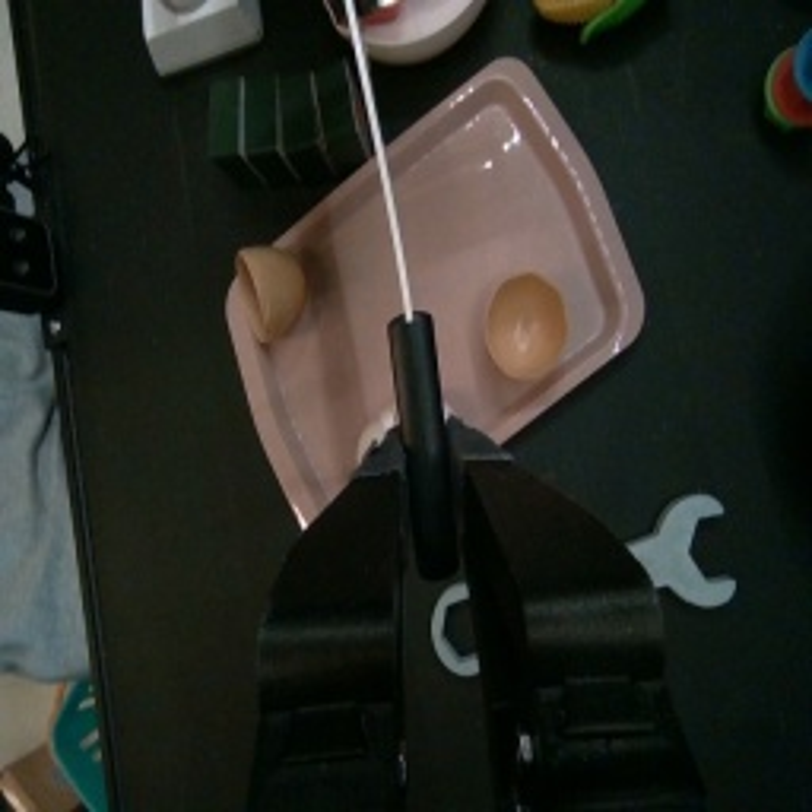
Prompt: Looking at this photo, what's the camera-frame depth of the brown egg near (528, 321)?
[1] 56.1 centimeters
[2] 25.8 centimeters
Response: [2]

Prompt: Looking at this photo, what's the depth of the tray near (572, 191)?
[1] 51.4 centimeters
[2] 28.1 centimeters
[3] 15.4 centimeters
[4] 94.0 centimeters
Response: [2]

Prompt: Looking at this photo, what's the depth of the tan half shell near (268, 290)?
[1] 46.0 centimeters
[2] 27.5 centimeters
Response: [2]

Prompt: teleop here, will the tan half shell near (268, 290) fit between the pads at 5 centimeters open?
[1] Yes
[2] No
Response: [1]

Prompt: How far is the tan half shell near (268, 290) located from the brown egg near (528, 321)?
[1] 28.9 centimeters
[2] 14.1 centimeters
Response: [2]

